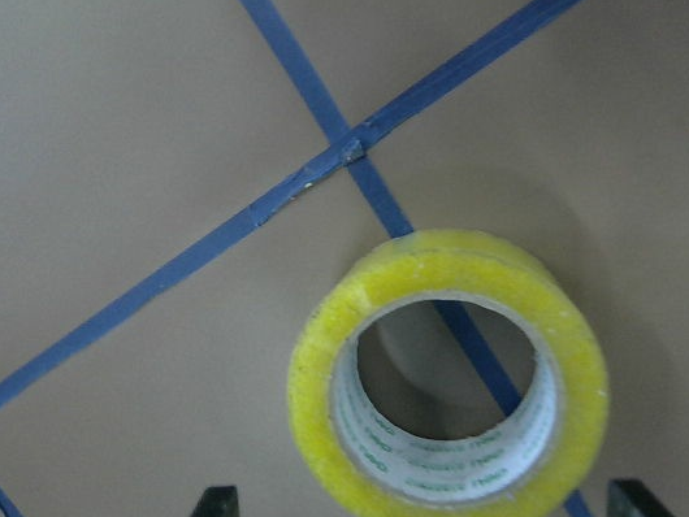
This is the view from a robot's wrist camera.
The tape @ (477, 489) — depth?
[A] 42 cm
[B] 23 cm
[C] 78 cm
[B]
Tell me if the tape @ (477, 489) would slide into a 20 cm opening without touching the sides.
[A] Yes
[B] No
[A]
